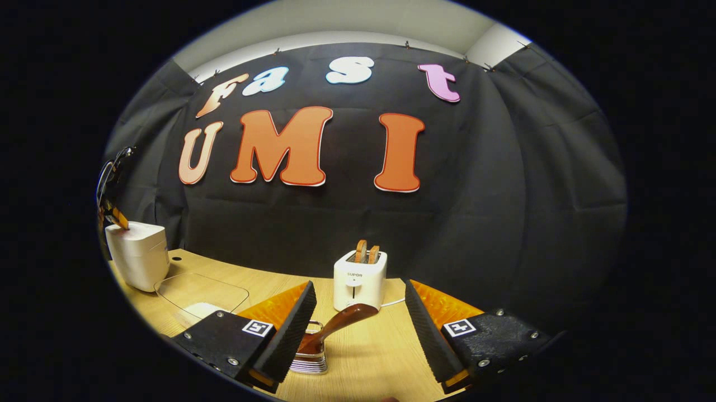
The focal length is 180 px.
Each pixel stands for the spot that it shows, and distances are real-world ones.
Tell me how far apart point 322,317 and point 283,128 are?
0.667 metres

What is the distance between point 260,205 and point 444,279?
740 mm

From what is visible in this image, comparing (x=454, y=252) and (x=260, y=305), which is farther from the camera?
(x=454, y=252)

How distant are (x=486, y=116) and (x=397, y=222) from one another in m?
0.675

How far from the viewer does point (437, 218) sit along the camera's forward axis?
622 millimetres

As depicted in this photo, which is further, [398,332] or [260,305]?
[398,332]

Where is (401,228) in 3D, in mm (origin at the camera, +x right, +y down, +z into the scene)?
(148, 94, 614)

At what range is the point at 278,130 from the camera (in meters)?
0.532

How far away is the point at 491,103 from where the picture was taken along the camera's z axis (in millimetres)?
533

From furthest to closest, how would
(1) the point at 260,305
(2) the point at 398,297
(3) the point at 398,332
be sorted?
1. (2) the point at 398,297
2. (3) the point at 398,332
3. (1) the point at 260,305

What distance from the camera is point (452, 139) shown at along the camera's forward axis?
58.4 cm

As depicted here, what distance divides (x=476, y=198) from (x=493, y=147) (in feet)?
0.868

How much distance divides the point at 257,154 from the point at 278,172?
119 millimetres

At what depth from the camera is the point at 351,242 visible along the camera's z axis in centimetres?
60.4

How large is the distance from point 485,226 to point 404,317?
44.9 cm

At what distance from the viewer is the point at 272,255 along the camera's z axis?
1.909 ft

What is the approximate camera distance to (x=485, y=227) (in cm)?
53.0

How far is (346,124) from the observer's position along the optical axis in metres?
0.551

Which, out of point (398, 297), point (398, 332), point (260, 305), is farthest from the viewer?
point (398, 297)

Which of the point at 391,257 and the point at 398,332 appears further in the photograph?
the point at 391,257

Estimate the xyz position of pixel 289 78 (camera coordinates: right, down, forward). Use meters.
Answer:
(-0.293, -0.603, 0.524)

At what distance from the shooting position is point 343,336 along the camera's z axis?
0.289 meters

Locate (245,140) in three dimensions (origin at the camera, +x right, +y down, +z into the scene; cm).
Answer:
(-41.8, -27.1, 52.2)
